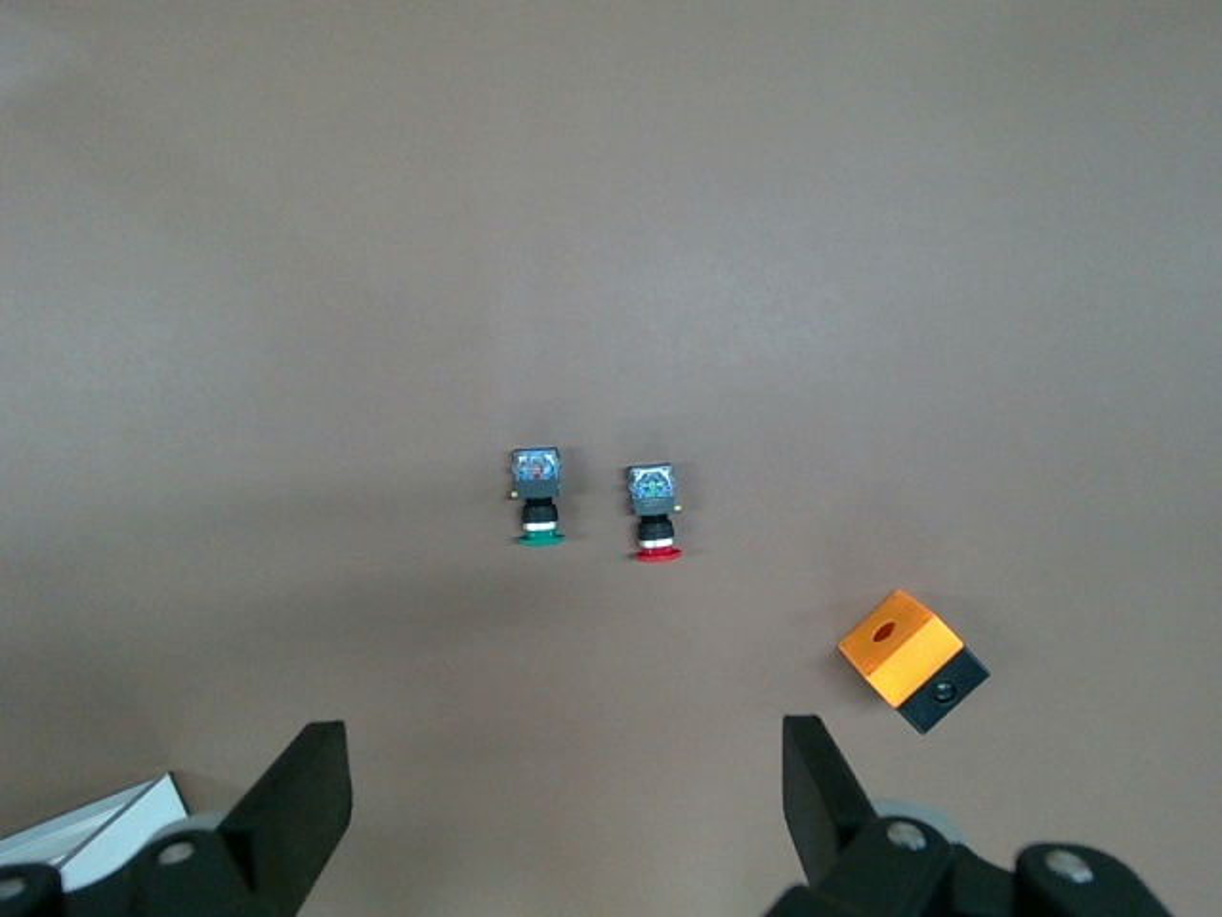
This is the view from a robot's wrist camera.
Q1. Tell me how wide the small orange block @ (902, 644) is.
A1. 7.1 centimetres.

Q2. Distance of the small orange block @ (902, 644) from the lens?
A2. 54.9 centimetres.

